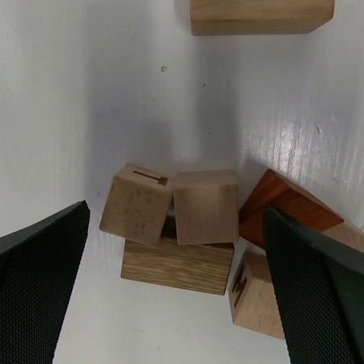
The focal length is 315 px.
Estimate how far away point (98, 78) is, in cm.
16.4
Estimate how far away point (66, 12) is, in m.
0.16
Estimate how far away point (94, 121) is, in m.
0.17
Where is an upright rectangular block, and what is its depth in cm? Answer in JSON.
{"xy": [261, 6], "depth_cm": 12.7}
